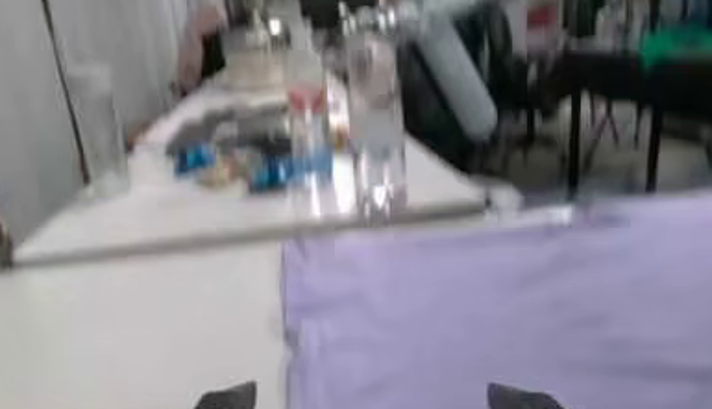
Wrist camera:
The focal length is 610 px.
[request] Which one is closer up, the spot at (x=572, y=271) or the spot at (x=688, y=165)? Answer in a sentence.
[reply] Between the spot at (x=572, y=271) and the spot at (x=688, y=165), the one that comes first in depth is the spot at (x=572, y=271).
[request] What is the Euclidean distance between the spot at (x=134, y=8) and the spot at (x=688, y=165) (meters)? Answer in a sentence.
[reply] The spot at (x=134, y=8) and the spot at (x=688, y=165) are 3.2 metres apart.
[request] Length of the straight line joining the spot at (x=637, y=134) and the spot at (x=572, y=271) (meters)? Reply in plain English.
[reply] Straight-line distance, the spot at (x=637, y=134) to the spot at (x=572, y=271): 3.0 metres.
[request] How far is the spot at (x=574, y=185) from me, looking through this camera (meters)? Answer in a sentence.
[reply] The estimated depth of the spot at (x=574, y=185) from the camera is 2.6 metres.
[request] Which is farther from the spot the photo was taken from, the spot at (x=134, y=8) or the spot at (x=637, y=134)? Answer in a sentence.
[reply] Of the spot at (x=134, y=8) and the spot at (x=637, y=134), the camera is farther from the spot at (x=134, y=8).
[request] Not the pixel distance, the real one: how far is the spot at (x=574, y=185) from the spot at (x=698, y=239) (meters)? Answer in a sentence.
[reply] The Euclidean distance from the spot at (x=574, y=185) to the spot at (x=698, y=239) measures 2.3 metres.
[request] Say the depth of the spot at (x=670, y=230). [meters] Answer in a sentence.
[reply] The spot at (x=670, y=230) appears at a camera distance of 0.5 metres.
